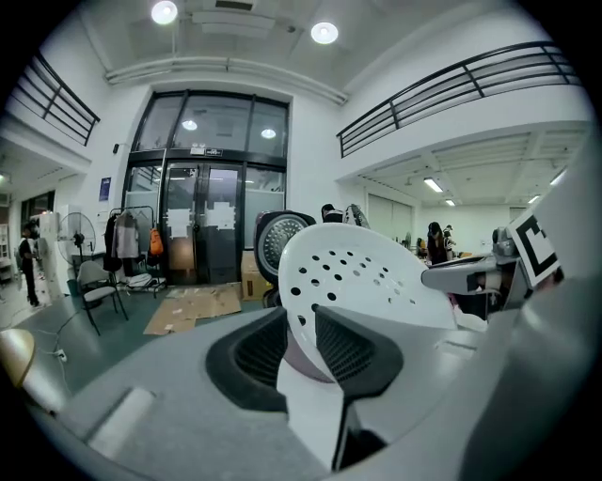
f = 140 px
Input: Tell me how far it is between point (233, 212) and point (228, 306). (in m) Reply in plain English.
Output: Approximately 1.73 m.
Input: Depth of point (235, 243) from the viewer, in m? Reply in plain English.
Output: I'd estimate 2.69 m.
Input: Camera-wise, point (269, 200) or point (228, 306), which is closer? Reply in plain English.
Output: Point (228, 306), by the look of it.
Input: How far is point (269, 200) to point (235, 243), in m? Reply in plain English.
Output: roughly 1.15 m
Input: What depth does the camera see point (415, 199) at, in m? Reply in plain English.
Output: Roughly 5.15 m from the viewpoint.
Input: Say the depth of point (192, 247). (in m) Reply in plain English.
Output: Approximately 2.35 m.
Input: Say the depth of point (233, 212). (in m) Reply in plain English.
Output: Close to 2.63 m.
